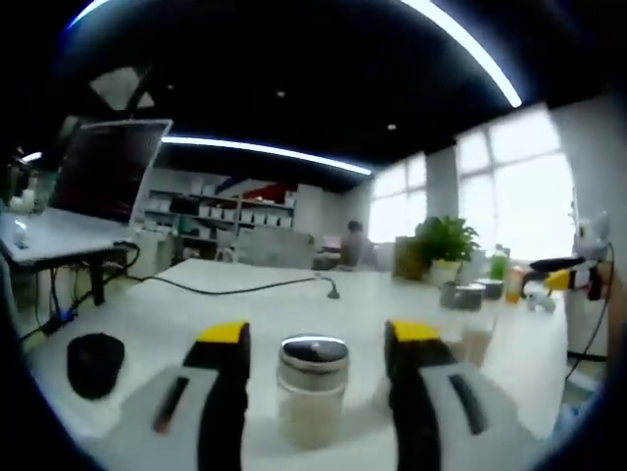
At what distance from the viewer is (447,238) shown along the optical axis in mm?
853

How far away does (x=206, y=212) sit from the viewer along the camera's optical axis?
14.941ft

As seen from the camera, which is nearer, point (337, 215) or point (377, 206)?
point (377, 206)

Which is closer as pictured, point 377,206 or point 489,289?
point 489,289

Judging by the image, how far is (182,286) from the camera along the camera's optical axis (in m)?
0.427

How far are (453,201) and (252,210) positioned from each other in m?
4.386

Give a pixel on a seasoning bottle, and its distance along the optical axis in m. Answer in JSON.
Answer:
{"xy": [313, 391], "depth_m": 0.090}

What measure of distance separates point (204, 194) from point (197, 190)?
0.232 metres

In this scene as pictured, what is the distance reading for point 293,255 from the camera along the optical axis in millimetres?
1580

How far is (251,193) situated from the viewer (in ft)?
16.560

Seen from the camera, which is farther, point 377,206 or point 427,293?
point 377,206

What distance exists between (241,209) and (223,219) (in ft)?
1.684

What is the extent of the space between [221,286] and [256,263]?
1046 millimetres

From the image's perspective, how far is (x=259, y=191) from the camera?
5.124m

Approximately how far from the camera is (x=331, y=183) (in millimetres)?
5766

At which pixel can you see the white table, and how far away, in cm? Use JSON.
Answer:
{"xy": [196, 305], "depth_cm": 33.6}

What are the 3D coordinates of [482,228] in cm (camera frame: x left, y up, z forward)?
(-206.1, 6.0, 198.2)

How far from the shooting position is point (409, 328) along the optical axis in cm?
9.7

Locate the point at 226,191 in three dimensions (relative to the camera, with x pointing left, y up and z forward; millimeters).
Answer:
(2384, 1056, 4822)
